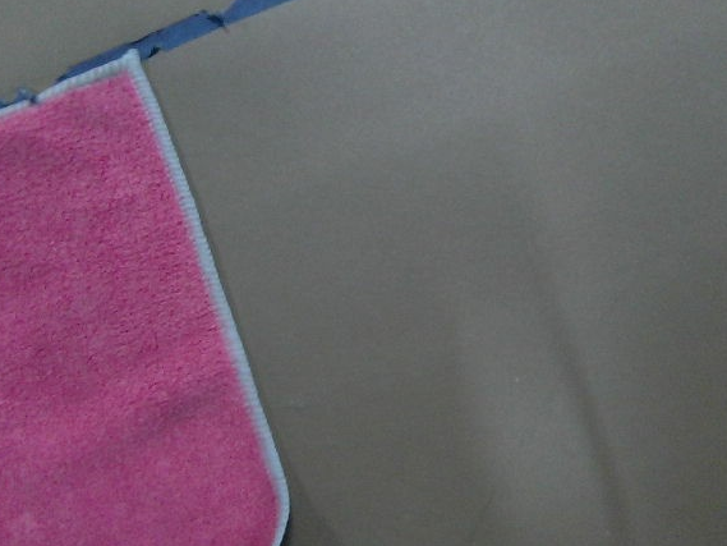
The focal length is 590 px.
- What's the z-distance of the surface at [265, 156] from the camera (mm)? Roughly is fine.
= 250
- How far are the surface at [441, 462] and the surface at [685, 243] from each other (mm)? Roughly is fine.
= 130
- How far is the surface at [441, 462] from me, looking through this camera (mm)? Roughly is fine.
= 241
- Taking depth into account, what's the distance between the surface at [539, 374] and the surface at [535, 311] (mm)? Roughly is fine.
= 25
- What is the distance between the camera and the surface at [535, 311] (mm)? Roughly is fine.
= 238
- How far off is the surface at [685, 243] from whoever took this picture (mm)? Roughly is fine.
= 234
- what is distance between the surface at [208, 301] and the surface at [510, 54]
Answer in mm. Roughly is fine.
= 162
- If I'm looking through this camera, how far away is the surface at [539, 374] (mm)? Roughly is fine.
= 238
